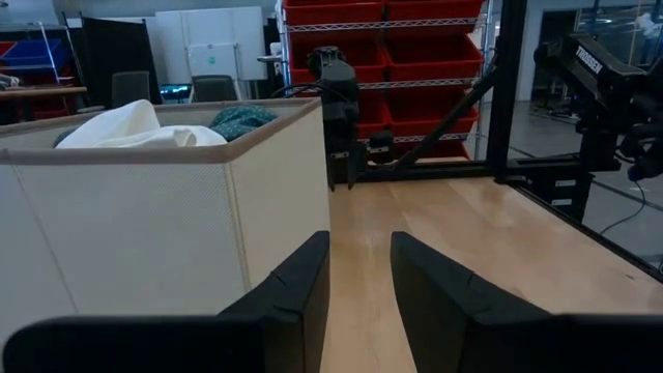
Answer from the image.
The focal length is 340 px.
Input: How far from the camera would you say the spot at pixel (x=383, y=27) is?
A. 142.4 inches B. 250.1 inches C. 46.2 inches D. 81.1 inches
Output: D
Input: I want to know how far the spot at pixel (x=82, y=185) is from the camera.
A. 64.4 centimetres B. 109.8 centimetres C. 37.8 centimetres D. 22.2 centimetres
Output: D
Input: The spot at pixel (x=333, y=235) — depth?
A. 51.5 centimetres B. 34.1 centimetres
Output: A
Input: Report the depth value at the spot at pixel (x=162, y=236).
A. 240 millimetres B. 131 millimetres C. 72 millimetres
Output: A
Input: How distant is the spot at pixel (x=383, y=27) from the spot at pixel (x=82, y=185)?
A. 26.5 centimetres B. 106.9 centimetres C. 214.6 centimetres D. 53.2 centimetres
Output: C
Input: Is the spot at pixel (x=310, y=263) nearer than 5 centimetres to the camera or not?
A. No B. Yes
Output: A
